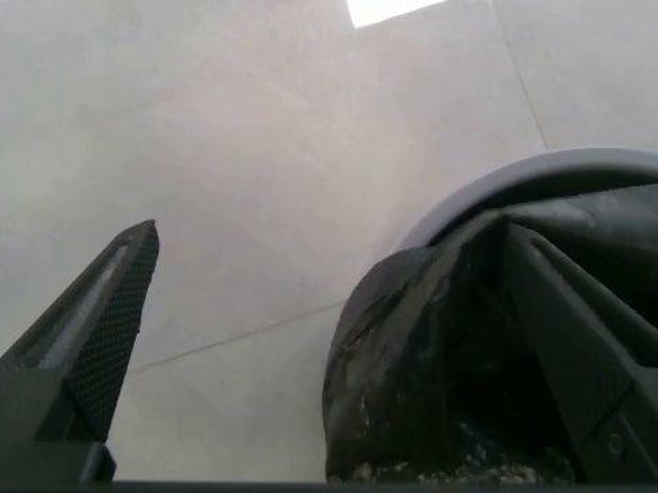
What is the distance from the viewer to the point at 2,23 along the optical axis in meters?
0.445

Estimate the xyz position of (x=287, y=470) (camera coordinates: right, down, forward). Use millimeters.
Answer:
(-42, 221, 436)

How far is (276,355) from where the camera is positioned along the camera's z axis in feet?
1.471

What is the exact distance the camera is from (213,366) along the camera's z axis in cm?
44.0

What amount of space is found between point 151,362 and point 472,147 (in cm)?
41.8

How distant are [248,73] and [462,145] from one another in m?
0.251

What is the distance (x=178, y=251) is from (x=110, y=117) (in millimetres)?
160

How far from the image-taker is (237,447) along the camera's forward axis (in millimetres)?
433

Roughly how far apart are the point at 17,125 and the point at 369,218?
0.382m

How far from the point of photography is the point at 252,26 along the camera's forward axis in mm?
481

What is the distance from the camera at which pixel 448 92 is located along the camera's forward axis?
1.711ft

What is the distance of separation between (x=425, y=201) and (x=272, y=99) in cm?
20.0

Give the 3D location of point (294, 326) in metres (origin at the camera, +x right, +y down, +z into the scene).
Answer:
(-0.036, 0.082, 0.455)

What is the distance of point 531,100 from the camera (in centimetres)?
53.2

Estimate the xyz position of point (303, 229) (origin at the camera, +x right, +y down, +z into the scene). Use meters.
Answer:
(-0.028, -0.018, 0.469)

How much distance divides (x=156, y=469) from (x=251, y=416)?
104 millimetres

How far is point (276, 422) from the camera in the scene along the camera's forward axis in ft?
1.446

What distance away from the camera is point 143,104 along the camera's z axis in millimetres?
457
